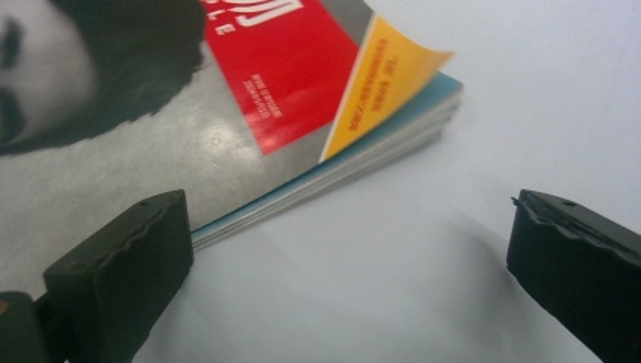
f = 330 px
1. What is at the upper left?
A magazine or thin book
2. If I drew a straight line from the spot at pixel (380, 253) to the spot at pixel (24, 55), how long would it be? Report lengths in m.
Looks like 0.15 m.
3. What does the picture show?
A gripper's dark fingers are over a white surface, beside a magazine or thin book with a grey, red and yellow-orange cover.
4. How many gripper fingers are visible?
There are two gripper fingers visible.
